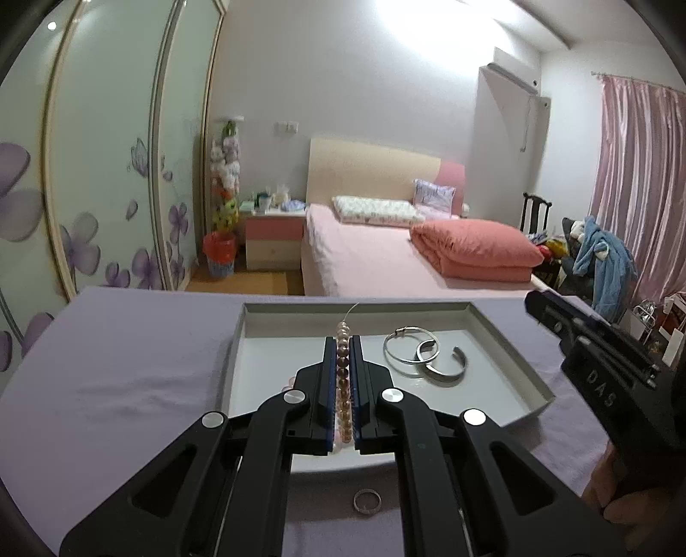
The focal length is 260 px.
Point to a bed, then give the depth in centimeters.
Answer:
(386, 256), 137.6 centimeters

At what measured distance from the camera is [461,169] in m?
2.182

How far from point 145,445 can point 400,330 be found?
319mm

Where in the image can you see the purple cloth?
[112, 364]

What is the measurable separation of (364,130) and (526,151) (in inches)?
78.39

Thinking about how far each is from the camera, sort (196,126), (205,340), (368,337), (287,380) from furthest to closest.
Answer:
(196,126) > (368,337) > (205,340) > (287,380)

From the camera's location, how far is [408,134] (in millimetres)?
2025

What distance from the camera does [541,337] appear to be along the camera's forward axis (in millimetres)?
354

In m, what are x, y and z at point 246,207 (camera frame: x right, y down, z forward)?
(-0.716, -0.534, 1.851)

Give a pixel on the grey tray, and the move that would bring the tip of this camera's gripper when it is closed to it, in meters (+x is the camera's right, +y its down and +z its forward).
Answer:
[506,346], offset (0.214, 0.055, 0.158)

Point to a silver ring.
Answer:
(367, 501)

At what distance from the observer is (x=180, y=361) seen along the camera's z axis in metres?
0.241

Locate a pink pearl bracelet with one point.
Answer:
(343, 377)

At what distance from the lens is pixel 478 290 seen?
3.810 ft

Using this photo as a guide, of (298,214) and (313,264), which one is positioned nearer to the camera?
(313,264)

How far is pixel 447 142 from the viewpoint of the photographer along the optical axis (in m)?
2.108

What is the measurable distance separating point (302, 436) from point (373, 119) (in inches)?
91.76

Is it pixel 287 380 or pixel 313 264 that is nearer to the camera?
pixel 287 380

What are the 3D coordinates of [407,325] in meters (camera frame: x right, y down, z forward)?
(0.089, 0.065, 0.349)

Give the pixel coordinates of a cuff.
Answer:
(422, 355)

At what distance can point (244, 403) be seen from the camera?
21.4 cm

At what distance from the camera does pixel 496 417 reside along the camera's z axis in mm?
217

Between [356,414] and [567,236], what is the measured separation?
2.371m
